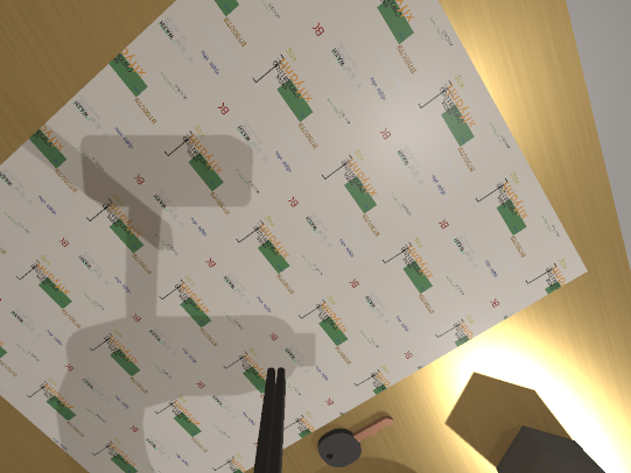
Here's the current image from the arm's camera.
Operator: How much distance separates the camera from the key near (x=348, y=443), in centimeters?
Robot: 18.3
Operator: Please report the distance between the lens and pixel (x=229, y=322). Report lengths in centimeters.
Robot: 16.2
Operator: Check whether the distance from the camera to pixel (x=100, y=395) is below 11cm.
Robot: No
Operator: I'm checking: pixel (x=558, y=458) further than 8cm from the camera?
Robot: Yes
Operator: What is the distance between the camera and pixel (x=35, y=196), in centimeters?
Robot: 14.0
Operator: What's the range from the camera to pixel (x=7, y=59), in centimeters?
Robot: 12.5
